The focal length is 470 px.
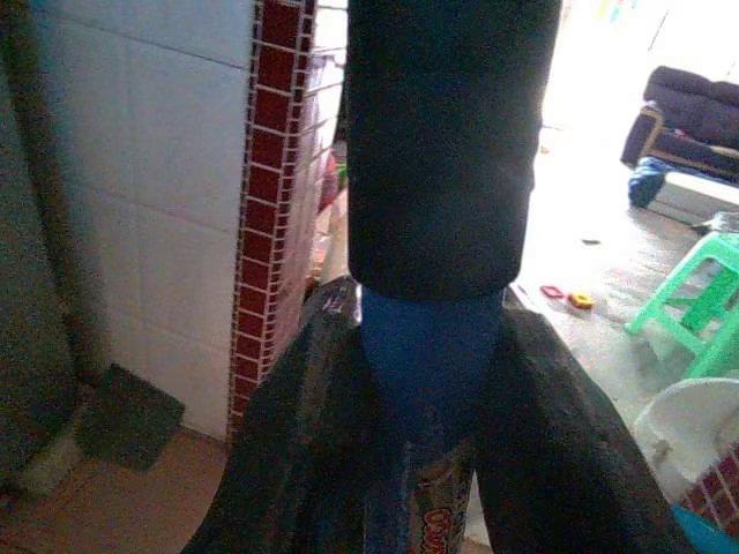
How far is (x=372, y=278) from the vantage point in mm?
66

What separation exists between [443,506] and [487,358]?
0.026 m

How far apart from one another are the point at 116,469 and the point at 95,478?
3.3 centimetres

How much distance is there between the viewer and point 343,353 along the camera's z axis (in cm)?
6.7

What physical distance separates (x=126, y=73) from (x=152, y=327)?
416 millimetres

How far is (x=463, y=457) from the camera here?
79 millimetres

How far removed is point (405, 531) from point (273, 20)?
1.737 ft

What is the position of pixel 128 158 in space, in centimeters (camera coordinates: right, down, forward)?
(-33.6, -15.8, 65.7)

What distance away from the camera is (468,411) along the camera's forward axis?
75 mm

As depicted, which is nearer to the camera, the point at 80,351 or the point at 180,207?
the point at 180,207

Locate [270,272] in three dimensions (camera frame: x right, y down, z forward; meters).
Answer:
(-0.139, 0.001, 0.663)

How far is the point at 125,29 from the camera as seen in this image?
1.858 ft

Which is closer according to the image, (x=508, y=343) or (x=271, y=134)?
(x=508, y=343)

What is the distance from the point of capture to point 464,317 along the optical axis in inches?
2.54

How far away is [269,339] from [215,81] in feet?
1.233

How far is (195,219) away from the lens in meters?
0.672

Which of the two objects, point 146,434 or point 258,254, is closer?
point 258,254

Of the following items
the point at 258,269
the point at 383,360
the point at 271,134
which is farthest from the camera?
the point at 258,269

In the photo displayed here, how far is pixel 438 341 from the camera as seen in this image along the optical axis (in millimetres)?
65

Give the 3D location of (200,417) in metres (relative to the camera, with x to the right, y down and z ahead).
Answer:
(-0.310, 0.266, 0.865)

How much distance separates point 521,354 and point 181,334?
0.808 meters

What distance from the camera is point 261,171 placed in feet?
1.932

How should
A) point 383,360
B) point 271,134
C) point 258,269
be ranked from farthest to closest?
point 258,269
point 271,134
point 383,360
